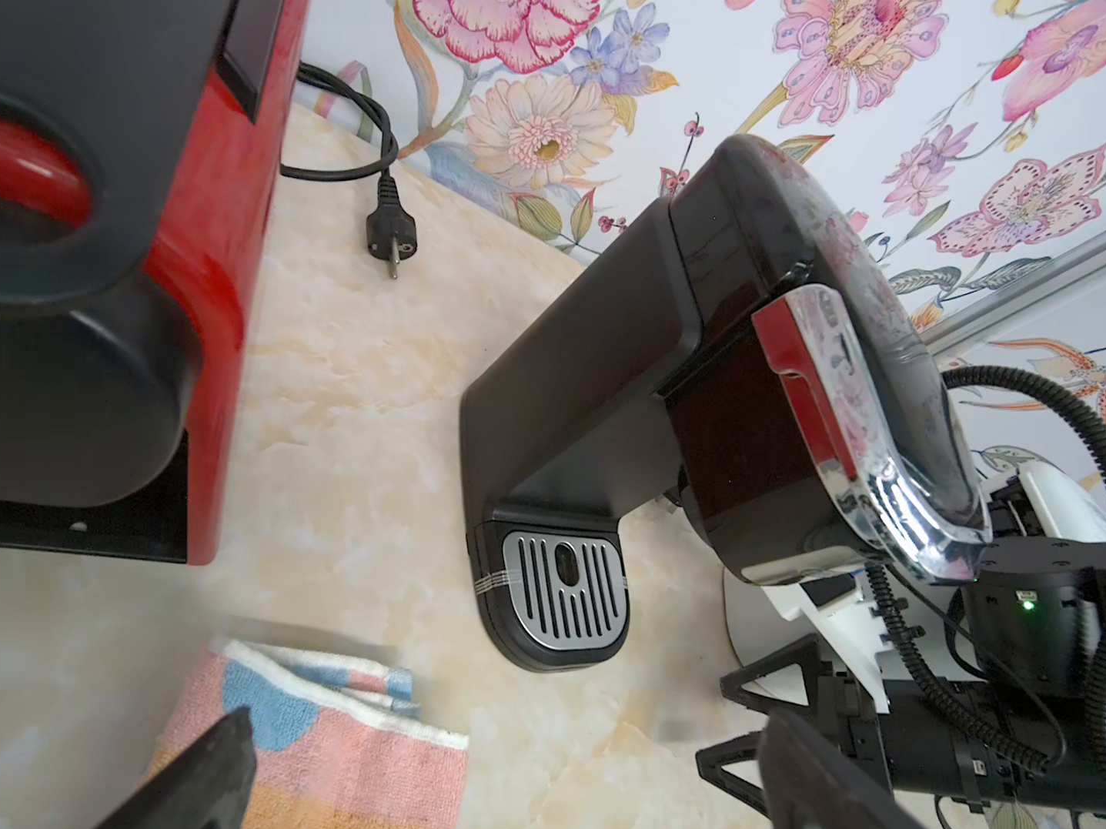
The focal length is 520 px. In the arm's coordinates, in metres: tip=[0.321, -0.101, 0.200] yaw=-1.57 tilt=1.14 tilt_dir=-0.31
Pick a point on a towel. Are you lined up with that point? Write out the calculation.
Towel: pixel (361, 774)
Spot straight below the gripper: (297, 779)
Offset right in the image: about 0.027 m
Offset up in the image: about 0.002 m
Image right, in the arm's axes = (cos(yaw), sin(yaw)) = (cos(-1.57), sin(-1.57)) = (0.001, -1.000)
Image up, in the arm's axes = (-sin(yaw), cos(yaw)) = (1.000, 0.001)
Move = offset right * image right + offset up * image up = 0.027 * (0.001, -1.000) + 0.002 * (1.000, 0.001) = (0.002, -0.027) m
Target = tip + move = (0.321, -0.101) + (0.002, -0.027) = (0.323, -0.128) m
Length of the move = sqrt(0.002^2 + (-0.027)^2) = 0.027 m
Lined up (within 0.02 m)? 0.027 >= 0.02, so no
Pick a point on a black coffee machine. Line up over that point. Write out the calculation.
Black coffee machine: pixel (726, 373)
Spot straight below the gripper: (297, 779)
Offset right in the image: about 0.107 m
Offset up in the image: about 0.133 m
Image right, in the arm's axes = (cos(yaw), sin(yaw)) = (cos(-1.57), sin(-1.57)) = (0.001, -1.000)
Image up, in the arm's axes = (-sin(yaw), cos(yaw)) = (1.000, 0.001)
Move = offset right * image right + offset up * image up = 0.107 * (0.001, -1.000) + 0.133 * (1.000, 0.001) = (0.133, -0.107) m
Target = tip + move = (0.321, -0.101) + (0.133, -0.107) = (0.454, -0.208) m
Length of the move = sqrt(0.133^2 + (-0.107)^2) = 0.171 m
Lined up already (within 0.02 m)? 0.171 >= 0.02, so no
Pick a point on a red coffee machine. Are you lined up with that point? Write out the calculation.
Red coffee machine: pixel (28, 158)
Spot straight below the gripper: (297, 779)
Offset right in the image: about -0.099 m
Offset up in the image: about 0.073 m
Image right, in the arm's axes = (cos(yaw), sin(yaw)) = (cos(-1.57), sin(-1.57)) = (0.001, -1.000)
Image up, in the arm's axes = (-sin(yaw), cos(yaw)) = (1.000, 0.001)
Move = offset right * image right + offset up * image up = -0.099 * (0.001, -1.000) + 0.073 * (1.000, 0.001) = (0.073, 0.099) m
Target = tip + move = (0.321, -0.101) + (0.073, 0.099) = (0.394, -0.002) m
Length of the move = sqrt(0.073^2 + 0.099^2) = 0.123 m
Lined up (within 0.02 m)? 0.123 >= 0.02, so no
